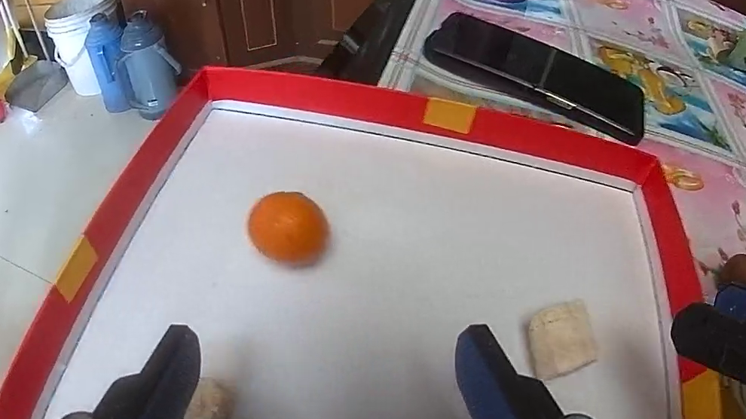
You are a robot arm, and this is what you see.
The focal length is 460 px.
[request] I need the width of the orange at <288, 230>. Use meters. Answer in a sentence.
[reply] For the orange at <288, 230>, the width is 0.03 m.
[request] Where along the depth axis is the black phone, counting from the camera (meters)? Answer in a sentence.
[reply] From the lens, the black phone is about 0.30 m away.
